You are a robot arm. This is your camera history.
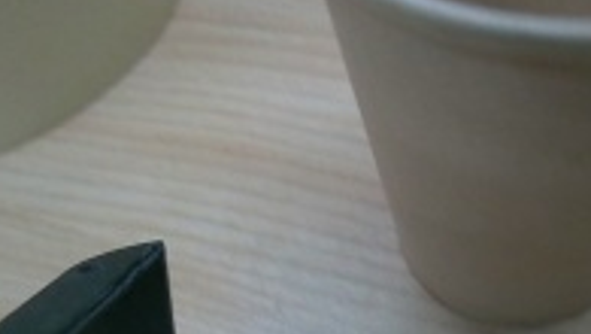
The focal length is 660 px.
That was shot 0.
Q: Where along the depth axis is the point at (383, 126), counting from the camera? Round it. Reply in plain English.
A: Depth: 9cm.
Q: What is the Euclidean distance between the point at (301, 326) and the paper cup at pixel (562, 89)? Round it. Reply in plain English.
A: ~9cm
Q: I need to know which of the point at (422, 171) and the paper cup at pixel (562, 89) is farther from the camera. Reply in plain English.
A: The point at (422, 171) is the more distant one.
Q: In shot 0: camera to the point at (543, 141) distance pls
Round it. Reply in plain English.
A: Estimated at 7cm.
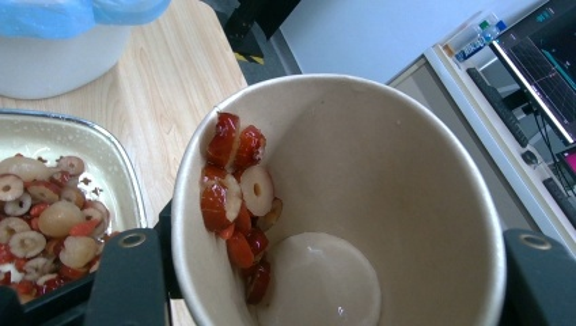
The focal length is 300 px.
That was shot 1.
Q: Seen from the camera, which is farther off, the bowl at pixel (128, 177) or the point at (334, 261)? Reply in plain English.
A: Probably the bowl at pixel (128, 177).
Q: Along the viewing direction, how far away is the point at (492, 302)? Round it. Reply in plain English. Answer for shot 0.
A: Approximately 12cm.
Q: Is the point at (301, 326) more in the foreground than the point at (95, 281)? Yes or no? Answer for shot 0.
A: no
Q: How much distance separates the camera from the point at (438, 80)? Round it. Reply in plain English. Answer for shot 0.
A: I'd say 7cm.
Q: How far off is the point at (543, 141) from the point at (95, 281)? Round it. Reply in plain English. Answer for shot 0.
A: roughly 5cm
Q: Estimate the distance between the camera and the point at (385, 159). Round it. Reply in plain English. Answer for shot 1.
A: Maybe 10cm.
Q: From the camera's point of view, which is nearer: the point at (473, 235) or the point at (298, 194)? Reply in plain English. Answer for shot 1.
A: Pretty sure it's the point at (473, 235).
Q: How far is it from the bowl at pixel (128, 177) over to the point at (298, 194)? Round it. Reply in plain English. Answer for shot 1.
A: Roughly 15cm in a straight line.
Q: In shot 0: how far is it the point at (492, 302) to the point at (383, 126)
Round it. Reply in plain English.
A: It's about 5cm.
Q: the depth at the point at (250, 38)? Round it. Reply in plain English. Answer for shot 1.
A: It's about 174cm away.
